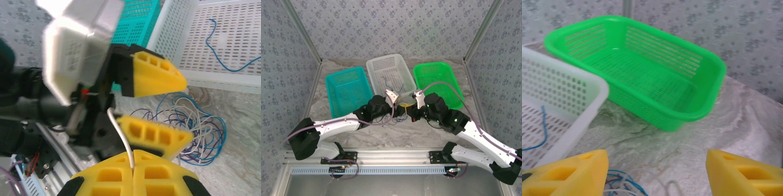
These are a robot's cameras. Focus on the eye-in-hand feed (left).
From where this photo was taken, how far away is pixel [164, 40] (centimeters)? 36.4 cm.
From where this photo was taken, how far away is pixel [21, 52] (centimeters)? 60.6 cm.
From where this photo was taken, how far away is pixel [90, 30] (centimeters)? 7.3 cm.
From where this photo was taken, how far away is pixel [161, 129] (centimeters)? 11.5 cm.
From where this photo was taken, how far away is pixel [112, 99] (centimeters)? 16.6 cm.
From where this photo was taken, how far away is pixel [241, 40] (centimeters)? 36.6 cm.
